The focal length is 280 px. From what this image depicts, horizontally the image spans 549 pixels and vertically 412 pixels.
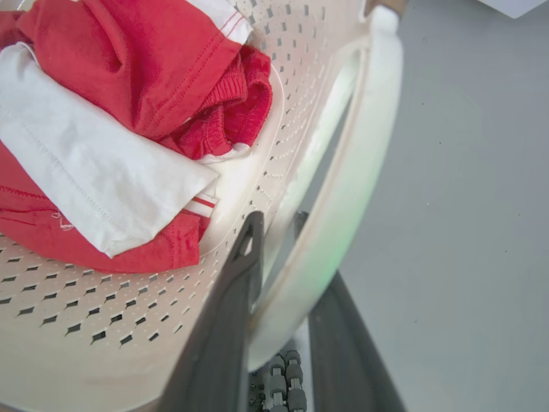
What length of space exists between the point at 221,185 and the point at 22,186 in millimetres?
136

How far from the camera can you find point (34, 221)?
0.189m

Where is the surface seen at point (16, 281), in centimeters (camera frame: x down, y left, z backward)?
(4.7, 16.2, -16.9)

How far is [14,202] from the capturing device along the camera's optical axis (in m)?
0.187

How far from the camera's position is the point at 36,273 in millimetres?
182

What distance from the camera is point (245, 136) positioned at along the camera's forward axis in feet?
0.737

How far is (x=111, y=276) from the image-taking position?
20.0 centimetres

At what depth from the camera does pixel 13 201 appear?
0.186 metres

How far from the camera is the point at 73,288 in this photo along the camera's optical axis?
18.2 cm

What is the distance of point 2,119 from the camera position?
0.569 ft

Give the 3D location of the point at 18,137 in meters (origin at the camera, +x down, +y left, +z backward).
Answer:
(-0.045, 0.166, -0.174)

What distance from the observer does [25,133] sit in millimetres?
174

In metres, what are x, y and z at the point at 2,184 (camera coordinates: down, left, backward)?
(-0.015, 0.187, -0.183)
